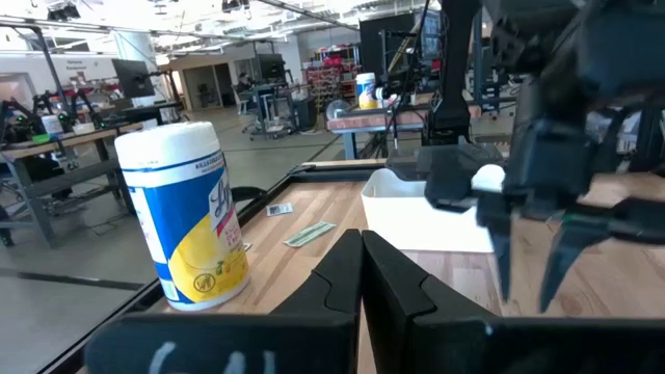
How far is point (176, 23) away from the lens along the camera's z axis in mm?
4702

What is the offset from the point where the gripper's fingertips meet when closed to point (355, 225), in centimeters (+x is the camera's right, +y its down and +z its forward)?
(2.4, 4.0, 45.1)

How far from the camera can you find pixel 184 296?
1.252 feet

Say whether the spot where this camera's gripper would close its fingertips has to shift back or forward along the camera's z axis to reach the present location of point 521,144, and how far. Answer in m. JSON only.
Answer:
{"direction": "forward", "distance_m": 0.165}

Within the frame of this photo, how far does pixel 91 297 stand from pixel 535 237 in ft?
7.750

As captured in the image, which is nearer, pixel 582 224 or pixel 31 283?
pixel 582 224

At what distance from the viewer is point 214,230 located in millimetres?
378

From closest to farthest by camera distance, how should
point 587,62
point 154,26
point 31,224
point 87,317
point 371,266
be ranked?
point 371,266, point 587,62, point 87,317, point 31,224, point 154,26

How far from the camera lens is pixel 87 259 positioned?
8.124 ft

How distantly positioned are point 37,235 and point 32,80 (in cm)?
174.3

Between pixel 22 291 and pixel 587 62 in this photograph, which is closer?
pixel 587 62

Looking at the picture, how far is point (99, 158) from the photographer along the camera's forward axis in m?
3.175

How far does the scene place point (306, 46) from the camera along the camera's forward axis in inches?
198.47

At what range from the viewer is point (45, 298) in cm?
203.8

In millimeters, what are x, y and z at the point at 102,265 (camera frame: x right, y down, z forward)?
(-1634, 529, 2338)

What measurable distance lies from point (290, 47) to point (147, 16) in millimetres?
1985

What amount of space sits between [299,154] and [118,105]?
178.4 centimetres

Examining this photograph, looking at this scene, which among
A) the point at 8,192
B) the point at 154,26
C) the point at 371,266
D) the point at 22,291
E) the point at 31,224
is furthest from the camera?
the point at 154,26

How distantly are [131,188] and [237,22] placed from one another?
528.4cm

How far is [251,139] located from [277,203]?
4589 millimetres

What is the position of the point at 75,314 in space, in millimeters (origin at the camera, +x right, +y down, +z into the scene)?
(-1435, 686, 1838)

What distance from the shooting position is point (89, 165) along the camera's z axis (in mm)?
3075

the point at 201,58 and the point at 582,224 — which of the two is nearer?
the point at 582,224

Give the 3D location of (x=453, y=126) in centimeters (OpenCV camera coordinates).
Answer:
(23.3, -12.6, 66.3)

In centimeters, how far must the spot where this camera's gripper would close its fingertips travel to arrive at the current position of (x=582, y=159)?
22.7

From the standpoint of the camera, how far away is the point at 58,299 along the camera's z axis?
200.6cm

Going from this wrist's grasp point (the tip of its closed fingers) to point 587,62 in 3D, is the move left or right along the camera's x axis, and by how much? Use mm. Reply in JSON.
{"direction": "right", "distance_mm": 156}
